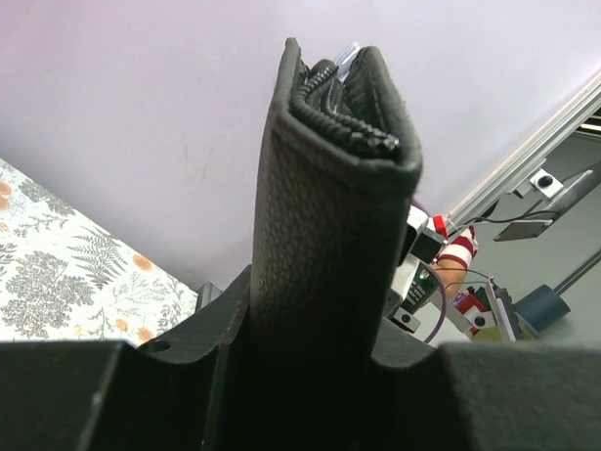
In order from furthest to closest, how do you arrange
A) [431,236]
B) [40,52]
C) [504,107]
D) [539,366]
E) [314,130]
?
1. [504,107]
2. [40,52]
3. [431,236]
4. [314,130]
5. [539,366]

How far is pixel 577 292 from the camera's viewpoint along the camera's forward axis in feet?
8.633

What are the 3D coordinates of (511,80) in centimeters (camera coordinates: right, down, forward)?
(41.0, -28.1, 74.3)

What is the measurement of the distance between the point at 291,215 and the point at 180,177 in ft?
2.238

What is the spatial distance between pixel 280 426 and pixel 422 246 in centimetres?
21.1

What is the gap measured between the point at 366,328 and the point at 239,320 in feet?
0.112

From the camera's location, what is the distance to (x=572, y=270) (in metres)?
2.751

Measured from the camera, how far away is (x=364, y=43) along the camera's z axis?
26.35 inches

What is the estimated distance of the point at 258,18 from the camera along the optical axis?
2.056 feet

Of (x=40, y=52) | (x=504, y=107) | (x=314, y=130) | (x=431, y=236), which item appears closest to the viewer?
(x=314, y=130)

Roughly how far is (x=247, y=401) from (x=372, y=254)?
2.08 inches

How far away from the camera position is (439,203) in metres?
0.818

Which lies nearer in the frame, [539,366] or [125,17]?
[539,366]

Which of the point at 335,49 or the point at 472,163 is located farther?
the point at 472,163

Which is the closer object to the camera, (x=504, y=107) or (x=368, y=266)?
(x=368, y=266)

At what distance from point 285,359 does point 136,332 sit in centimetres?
53.1

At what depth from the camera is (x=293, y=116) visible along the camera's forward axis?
6.3cm

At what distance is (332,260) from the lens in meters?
0.063

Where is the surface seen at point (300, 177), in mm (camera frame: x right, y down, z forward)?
(0, -8, 62)

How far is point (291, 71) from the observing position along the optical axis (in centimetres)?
7.8

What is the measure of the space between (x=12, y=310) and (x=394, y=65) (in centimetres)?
68.2

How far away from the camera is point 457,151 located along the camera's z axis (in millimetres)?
782

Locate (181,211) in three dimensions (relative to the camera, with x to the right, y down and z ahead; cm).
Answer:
(-22.7, -2.6, 72.9)
